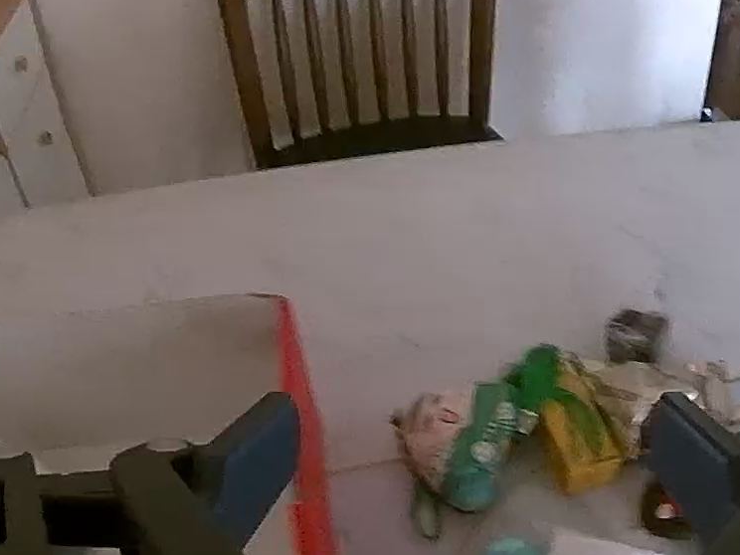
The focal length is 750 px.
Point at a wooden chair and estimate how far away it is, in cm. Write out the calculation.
Position in the image: (366, 43)
Edges: (229, 55), (495, 21)
Apparent span = √((495 − 229)² + (55 − 21)²) = 268 px
Actual span ≈ 42.6 cm
Depth = focal length × actual span / apparent span = 750 × 42.6 / 268 = 119.2 cm
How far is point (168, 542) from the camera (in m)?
0.072
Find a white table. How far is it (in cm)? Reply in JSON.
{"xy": [585, 202], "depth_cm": 59.3}
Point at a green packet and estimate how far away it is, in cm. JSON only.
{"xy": [495, 431], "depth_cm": 38.8}
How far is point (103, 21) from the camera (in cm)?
108.2
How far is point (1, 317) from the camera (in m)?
0.486
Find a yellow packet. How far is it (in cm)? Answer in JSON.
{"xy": [585, 441], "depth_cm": 38.8}
